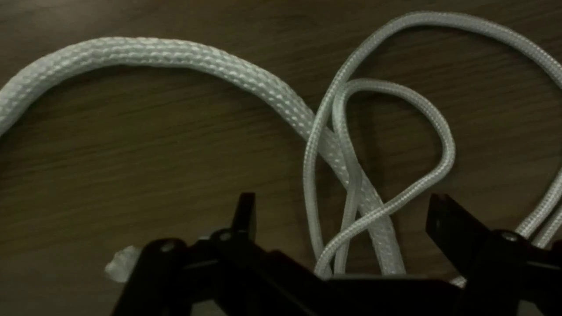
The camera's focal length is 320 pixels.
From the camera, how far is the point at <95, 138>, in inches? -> 6.8 in
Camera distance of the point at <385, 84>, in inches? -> 6.3 in
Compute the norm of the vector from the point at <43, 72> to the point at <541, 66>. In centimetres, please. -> 24.1 cm
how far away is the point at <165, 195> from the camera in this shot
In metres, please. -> 0.179 m
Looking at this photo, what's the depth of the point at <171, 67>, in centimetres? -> 16.3 cm
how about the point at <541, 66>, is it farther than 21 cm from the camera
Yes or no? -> No
